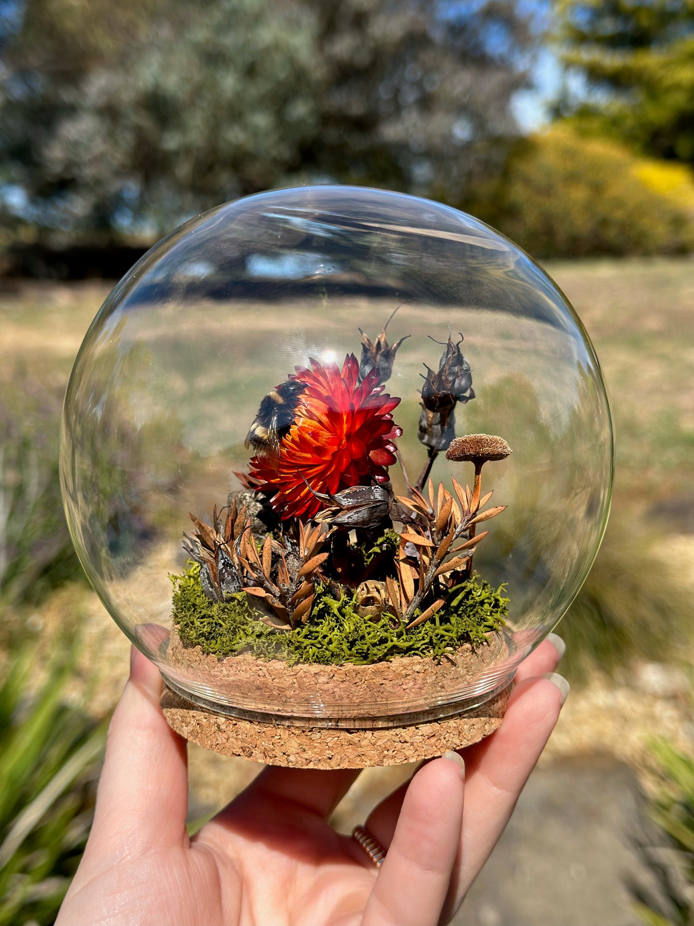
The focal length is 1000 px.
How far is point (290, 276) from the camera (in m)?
0.230
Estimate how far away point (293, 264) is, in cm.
22.9
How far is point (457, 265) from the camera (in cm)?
22.8
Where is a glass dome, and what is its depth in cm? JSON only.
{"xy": [335, 456], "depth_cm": 21.5}
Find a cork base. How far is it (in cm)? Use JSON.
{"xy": [330, 738], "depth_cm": 21.0}
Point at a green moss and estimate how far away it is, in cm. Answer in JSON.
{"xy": [333, 627], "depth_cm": 21.8}
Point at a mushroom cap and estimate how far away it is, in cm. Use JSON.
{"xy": [478, 448], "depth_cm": 21.4}
